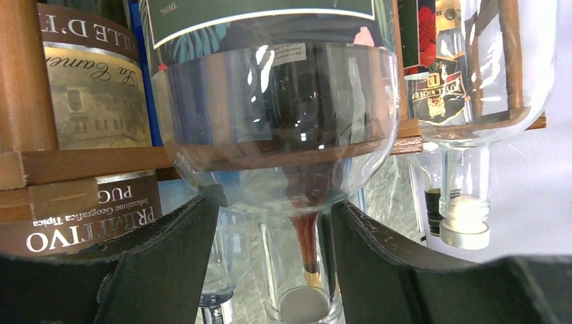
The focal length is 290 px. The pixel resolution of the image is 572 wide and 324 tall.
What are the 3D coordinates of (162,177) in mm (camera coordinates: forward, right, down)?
(176, -74, 8)

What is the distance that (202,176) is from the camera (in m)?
0.088

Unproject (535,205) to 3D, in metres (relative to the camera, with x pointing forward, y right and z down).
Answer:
(0.409, 0.355, 0.059)

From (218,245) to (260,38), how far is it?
18.8cm

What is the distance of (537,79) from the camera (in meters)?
0.177

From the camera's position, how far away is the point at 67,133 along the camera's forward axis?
117 mm

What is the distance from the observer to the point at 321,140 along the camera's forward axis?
79 mm

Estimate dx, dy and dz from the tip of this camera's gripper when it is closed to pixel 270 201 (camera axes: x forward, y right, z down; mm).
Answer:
(-61, 1, -6)

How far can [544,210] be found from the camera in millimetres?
402

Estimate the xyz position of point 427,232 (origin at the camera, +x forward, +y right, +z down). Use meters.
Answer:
(0.545, 0.268, 0.129)

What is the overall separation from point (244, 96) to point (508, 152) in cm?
48.4

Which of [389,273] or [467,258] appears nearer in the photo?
[389,273]

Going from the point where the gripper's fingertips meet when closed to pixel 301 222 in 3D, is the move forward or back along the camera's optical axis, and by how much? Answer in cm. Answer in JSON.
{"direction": "back", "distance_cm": 4.3}

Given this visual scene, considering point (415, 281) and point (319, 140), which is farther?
point (319, 140)

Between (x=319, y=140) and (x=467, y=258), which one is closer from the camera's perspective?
(x=319, y=140)

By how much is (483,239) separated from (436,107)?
11.0 cm

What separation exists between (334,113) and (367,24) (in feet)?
0.084

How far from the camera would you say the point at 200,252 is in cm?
11.7

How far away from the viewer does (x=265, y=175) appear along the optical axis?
82 mm

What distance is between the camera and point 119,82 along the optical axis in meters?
0.137

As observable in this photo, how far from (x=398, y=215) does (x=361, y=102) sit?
0.451 meters

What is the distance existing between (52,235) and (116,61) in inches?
3.21

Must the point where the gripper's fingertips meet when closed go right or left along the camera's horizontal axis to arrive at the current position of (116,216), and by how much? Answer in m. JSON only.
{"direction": "left", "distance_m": 0.069}

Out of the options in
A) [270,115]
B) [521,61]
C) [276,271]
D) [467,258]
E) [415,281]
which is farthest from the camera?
[467,258]

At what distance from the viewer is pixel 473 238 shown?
210 mm

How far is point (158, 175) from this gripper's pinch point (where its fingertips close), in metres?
0.073

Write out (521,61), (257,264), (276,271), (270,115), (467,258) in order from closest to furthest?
(270,115) < (276,271) < (521,61) < (257,264) < (467,258)
